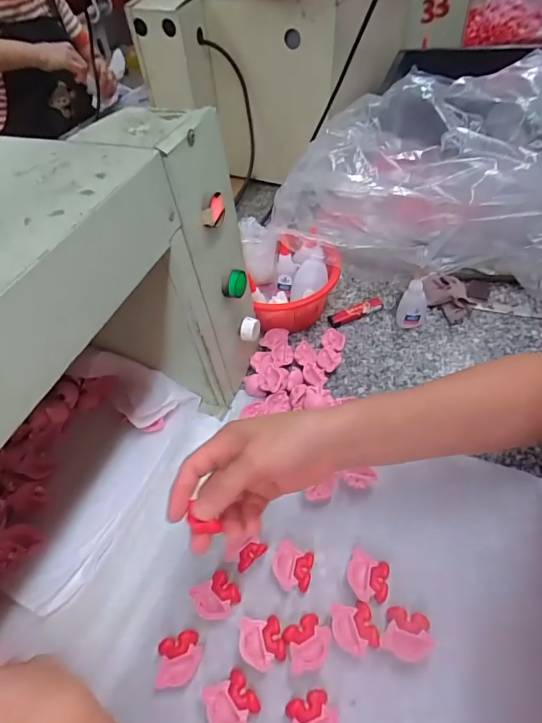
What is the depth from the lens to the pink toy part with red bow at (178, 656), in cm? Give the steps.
Opposite edges: (181, 632), (180, 687)
Real size across the view ~ 4.3 cm
Size in pixels = sqrt((181 - 180)**2 + (687 - 632)**2) = 55 px
Focal length ~ 420 px
Distance = focal length * real size / size in pixels = 420 * 4.3 / 55 = 32.8 cm
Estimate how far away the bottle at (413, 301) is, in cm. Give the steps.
Opposite edges: (419, 279), (406, 329)
Real size across the view ~ 6.4 cm
Size in pixels = sqrt((419 - 406)**2 + (329 - 279)**2) = 52 px
Distance = focal length * real size / size in pixels = 420 * 6.4 / 52 = 51.7 cm
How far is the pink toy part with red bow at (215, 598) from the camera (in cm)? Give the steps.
Opposite edges: (197, 612), (236, 584)
Real size across the view ~ 4.0 cm
Size in pixels = sqrt((236 - 197)**2 + (612 - 584)**2) = 48 px
Distance = focal length * real size / size in pixels = 420 * 4.0 / 48 = 35.0 cm
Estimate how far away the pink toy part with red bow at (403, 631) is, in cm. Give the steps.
Opposite edges: (405, 609), (405, 662)
Real size across the view ~ 4.1 cm
Size in pixels = 662 - 609 = 53 px
Distance = focal length * real size / size in pixels = 420 * 4.1 / 53 = 32.5 cm
